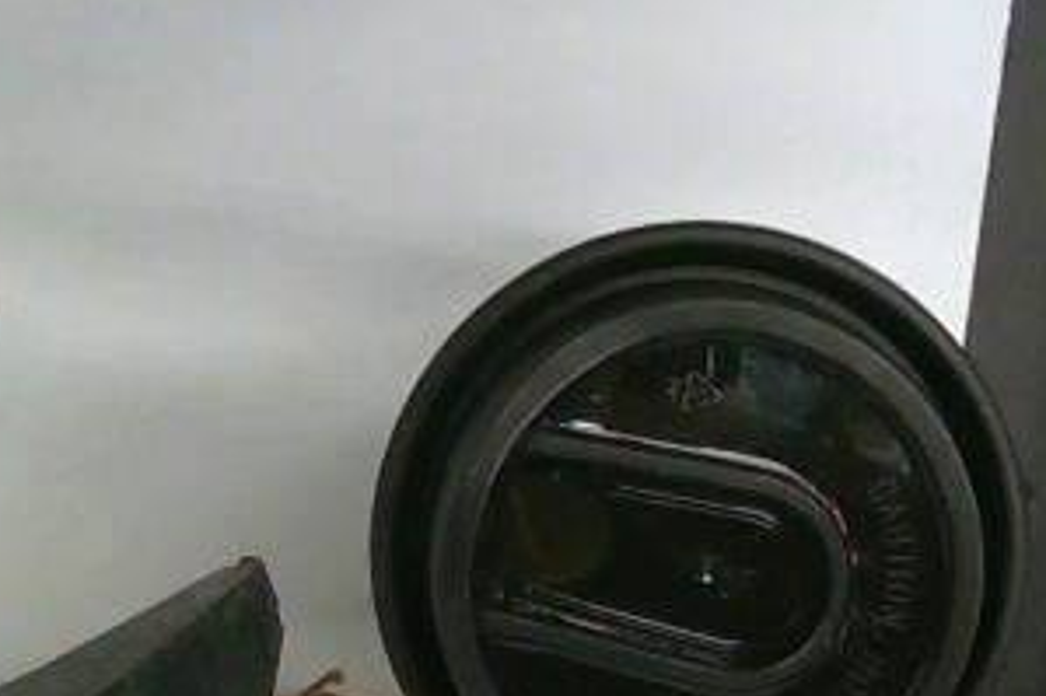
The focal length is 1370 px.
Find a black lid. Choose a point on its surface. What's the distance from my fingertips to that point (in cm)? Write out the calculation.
Where the fingertips would meet: at (666, 603), depth ≈ 14.9 cm
Black lid: at (697, 508), depth ≈ 17.3 cm
Ahead = object depth − fingertip depth = 17.3 − 14.9 = 2.4 cm
Right of the fingertips ≈ 0.4 cm
Down from the fingertips ≈ -0.9 cm
Total distance = √(ahead² + right² + down²) = √(2.4² + 0.4² + (-0.9)²) = 2.6 cm
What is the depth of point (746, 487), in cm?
17.2
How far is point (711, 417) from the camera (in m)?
0.172
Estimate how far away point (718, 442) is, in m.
0.173
